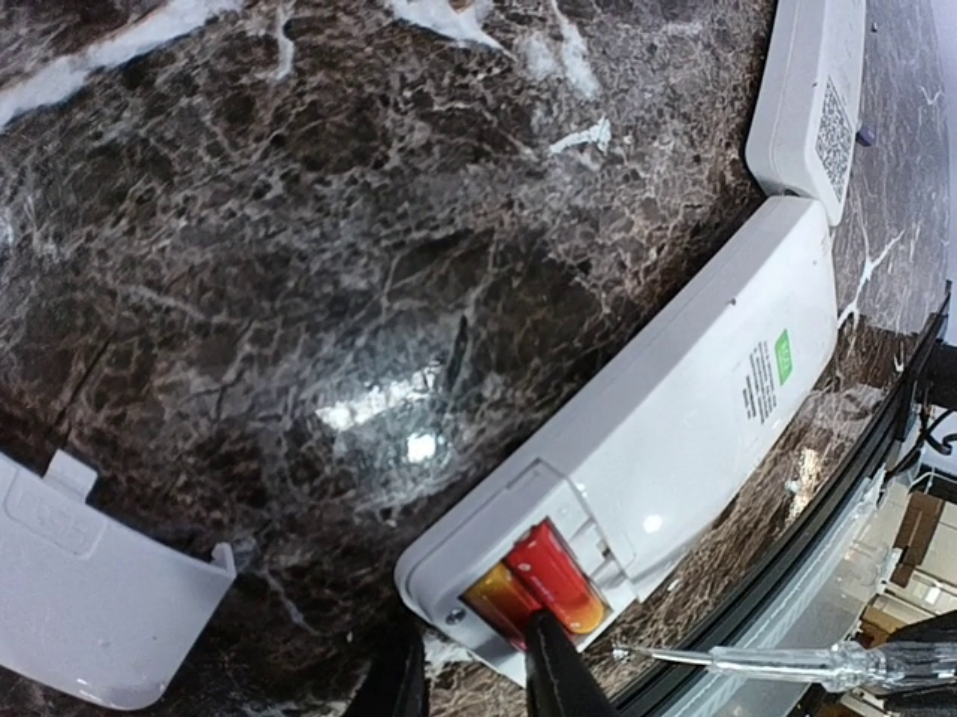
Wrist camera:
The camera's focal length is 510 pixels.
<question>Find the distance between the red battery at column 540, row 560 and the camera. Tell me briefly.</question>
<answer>The depth is 8.7 centimeters.</answer>
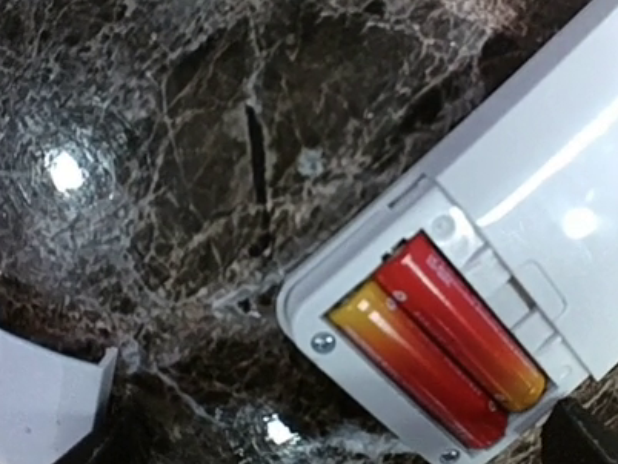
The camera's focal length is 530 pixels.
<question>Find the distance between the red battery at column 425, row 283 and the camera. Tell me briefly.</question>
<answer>The depth is 8.2 centimeters.</answer>
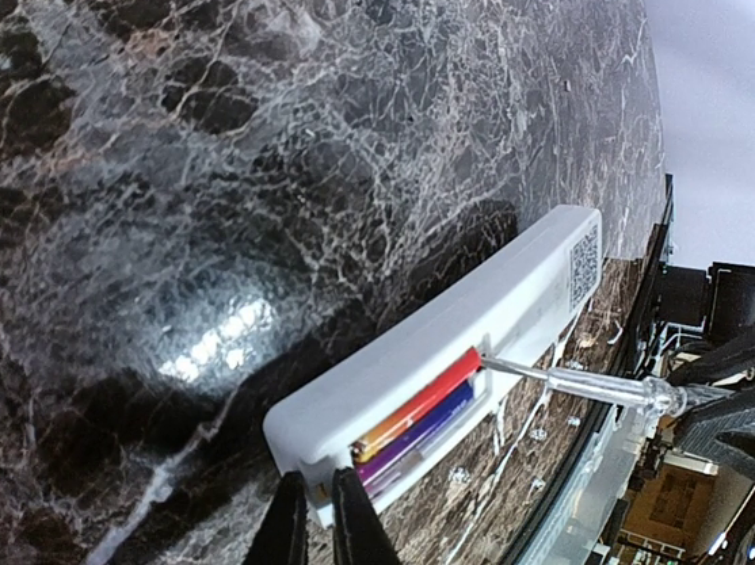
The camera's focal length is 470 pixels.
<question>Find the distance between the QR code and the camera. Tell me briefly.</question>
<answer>The depth is 15.1 centimeters.</answer>
